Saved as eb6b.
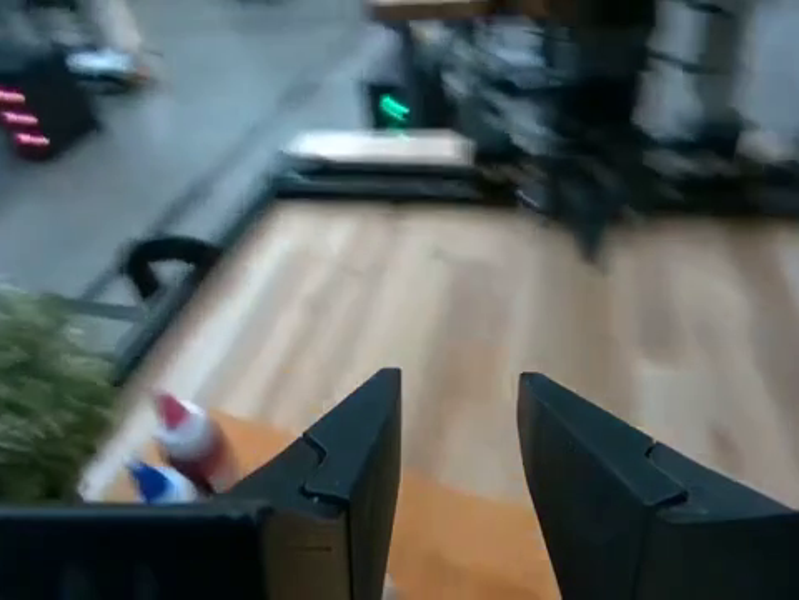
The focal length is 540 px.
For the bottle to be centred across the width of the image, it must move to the right.
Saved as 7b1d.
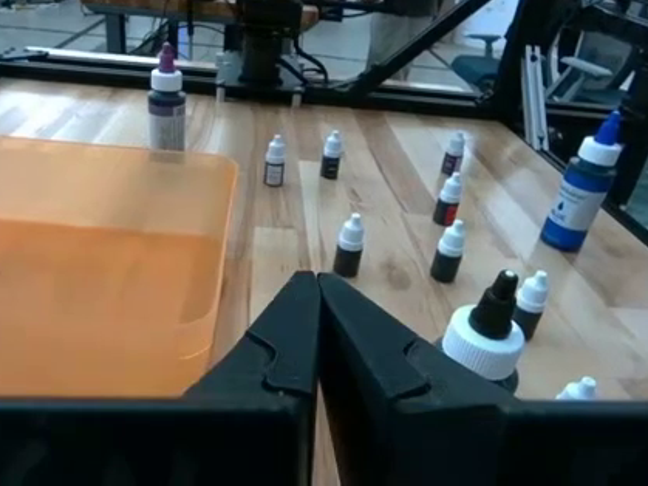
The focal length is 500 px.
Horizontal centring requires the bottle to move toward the left.
